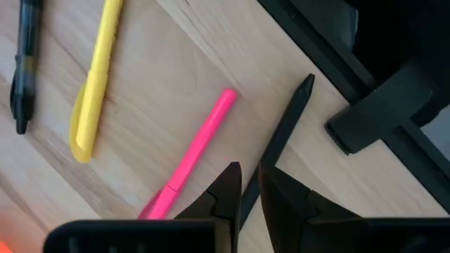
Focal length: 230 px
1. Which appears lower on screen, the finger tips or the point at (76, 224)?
The point at (76, 224) is lower in the 2D image.
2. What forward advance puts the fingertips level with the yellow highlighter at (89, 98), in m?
The yellow highlighter at (89, 98): 0.054 m.
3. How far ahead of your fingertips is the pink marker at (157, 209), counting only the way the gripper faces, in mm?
36 mm in the pointing direction.
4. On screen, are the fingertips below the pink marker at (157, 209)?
No.
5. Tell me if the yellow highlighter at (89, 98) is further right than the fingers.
No.
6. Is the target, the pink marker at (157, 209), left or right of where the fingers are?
Left, judging by the image.
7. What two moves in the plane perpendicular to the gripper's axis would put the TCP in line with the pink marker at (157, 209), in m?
To center the pink marker at (157, 209) on the tool axis, the gripper moves 0.060 m to the left and 0.054 m down.
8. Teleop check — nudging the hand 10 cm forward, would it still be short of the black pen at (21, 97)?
No.
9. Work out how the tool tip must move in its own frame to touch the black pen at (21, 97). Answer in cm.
The hand-frame displacement from the fingertips to the black pen at (21, 97) is 15.6 cm to the left, 2.2 cm up and 6.1 cm forward.
